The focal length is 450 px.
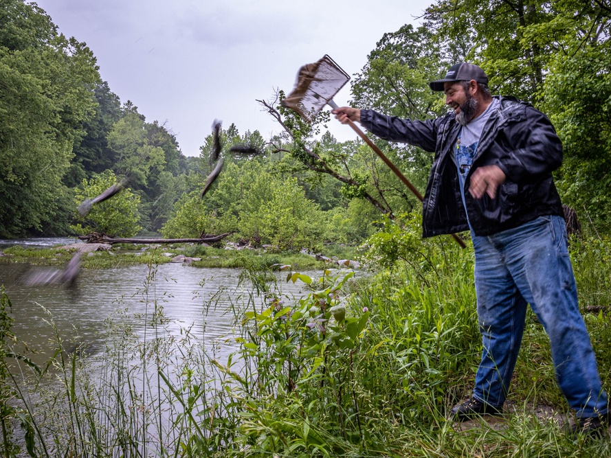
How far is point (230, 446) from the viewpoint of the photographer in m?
2.17

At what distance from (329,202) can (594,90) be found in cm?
3981

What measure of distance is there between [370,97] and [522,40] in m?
11.8

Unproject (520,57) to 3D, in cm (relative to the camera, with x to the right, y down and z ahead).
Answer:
(548, -438, 1154)

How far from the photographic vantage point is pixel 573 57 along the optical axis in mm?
6386

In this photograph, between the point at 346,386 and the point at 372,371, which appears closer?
the point at 346,386

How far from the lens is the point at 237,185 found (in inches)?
1514

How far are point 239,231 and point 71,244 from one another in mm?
10865

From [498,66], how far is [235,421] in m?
10.4

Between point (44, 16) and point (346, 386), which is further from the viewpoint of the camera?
point (44, 16)

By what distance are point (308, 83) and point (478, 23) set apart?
34.2 feet

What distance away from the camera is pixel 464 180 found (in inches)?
90.7

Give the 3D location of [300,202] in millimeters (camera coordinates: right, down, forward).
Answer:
(-359, -1749, 29579)

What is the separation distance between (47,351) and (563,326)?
5.87 metres

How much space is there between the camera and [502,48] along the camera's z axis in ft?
36.8

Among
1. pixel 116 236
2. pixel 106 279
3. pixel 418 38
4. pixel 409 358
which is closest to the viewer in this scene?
pixel 409 358

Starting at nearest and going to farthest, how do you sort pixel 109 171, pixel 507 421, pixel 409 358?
pixel 507 421, pixel 409 358, pixel 109 171

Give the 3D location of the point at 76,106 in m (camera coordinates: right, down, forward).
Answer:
(-13.86, -7.45, 27.50)

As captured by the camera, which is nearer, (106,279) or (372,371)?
(372,371)

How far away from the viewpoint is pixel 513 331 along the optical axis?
7.20ft

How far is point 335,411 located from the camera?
213 centimetres

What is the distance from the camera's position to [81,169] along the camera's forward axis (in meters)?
40.7

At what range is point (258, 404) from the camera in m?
2.07
